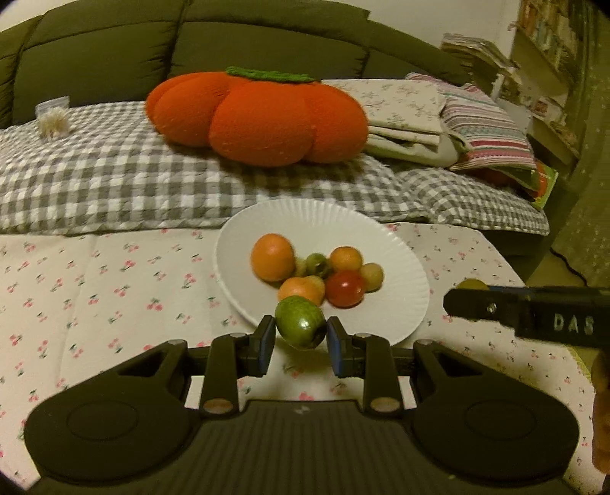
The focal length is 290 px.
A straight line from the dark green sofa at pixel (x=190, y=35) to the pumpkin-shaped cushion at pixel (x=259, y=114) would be 61 cm long.
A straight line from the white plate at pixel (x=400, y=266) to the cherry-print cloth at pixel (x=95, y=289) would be 32 cm long.
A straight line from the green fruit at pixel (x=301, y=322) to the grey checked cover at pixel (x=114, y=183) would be 29 cm long.
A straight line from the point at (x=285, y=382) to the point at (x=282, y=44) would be 83 cm long.
